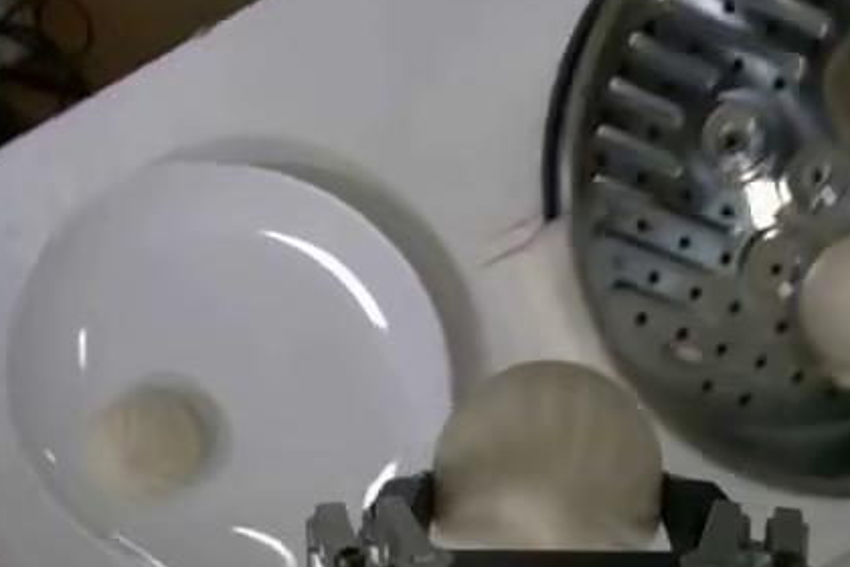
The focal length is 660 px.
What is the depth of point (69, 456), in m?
0.491
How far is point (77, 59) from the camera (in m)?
1.053
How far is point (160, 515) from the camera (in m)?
0.511
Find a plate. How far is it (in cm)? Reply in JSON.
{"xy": [221, 288], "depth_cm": 47.9}
